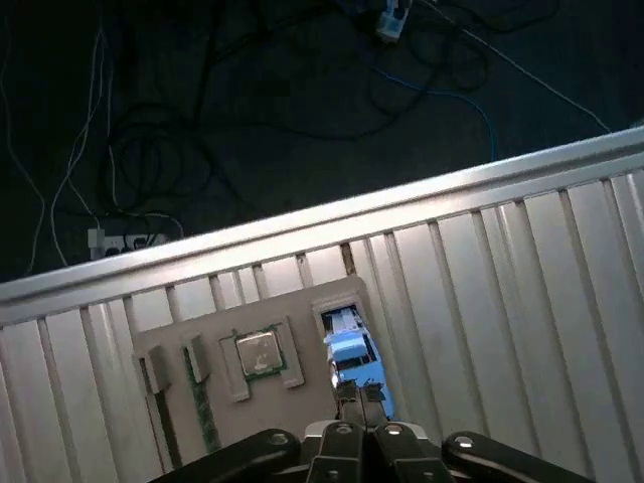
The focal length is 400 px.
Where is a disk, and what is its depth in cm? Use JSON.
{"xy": [347, 347], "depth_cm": 18.7}
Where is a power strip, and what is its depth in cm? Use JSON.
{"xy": [127, 239], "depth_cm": 118.3}
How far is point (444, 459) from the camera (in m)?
0.11
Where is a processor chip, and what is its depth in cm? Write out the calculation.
Location: (261, 351)
Opposite edges: (254, 334), (264, 374)
Size in pixels = √((264 − 254)² + (374 − 334)²) = 41 px
Physical size ≈ 3.4 cm
Distance from the camera = focal length × physical size ÷ size in pixels = 400 × 3.4 ÷ 41 = 33.2 cm
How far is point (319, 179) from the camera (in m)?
1.18
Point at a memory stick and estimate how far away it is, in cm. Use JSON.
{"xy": [201, 404], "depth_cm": 32.5}
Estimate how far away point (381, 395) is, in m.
0.15
